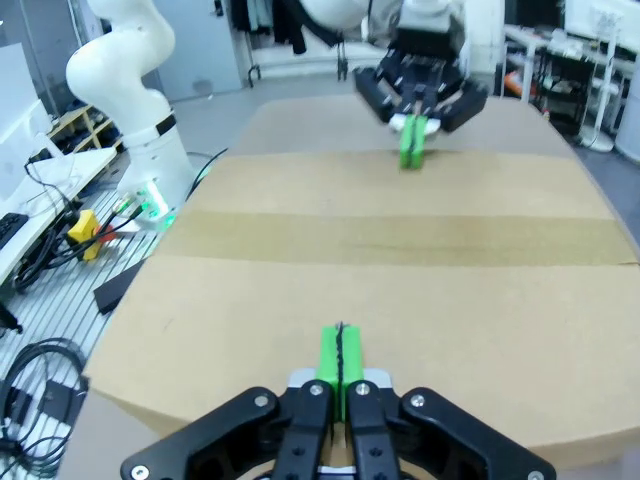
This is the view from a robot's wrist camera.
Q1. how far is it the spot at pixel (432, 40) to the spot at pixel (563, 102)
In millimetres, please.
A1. Around 2738mm

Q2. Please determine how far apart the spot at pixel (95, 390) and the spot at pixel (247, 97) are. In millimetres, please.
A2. Around 3637mm

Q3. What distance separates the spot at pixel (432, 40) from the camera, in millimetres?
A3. Around 272mm

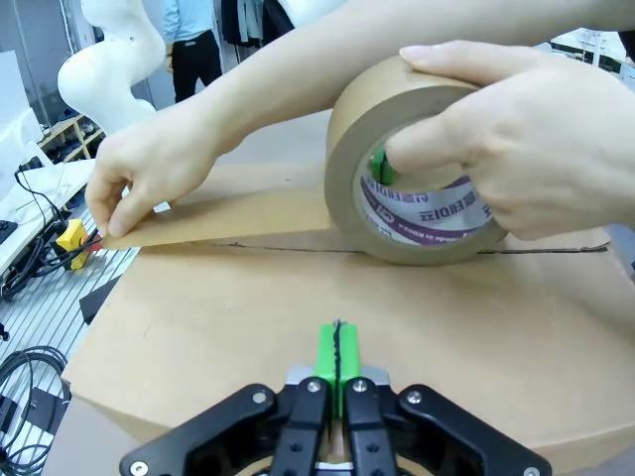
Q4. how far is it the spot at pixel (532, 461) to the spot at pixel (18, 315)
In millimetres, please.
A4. Around 826mm

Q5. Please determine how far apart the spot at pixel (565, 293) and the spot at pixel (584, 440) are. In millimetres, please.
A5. Around 91mm

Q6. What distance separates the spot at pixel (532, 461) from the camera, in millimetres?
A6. Around 64mm

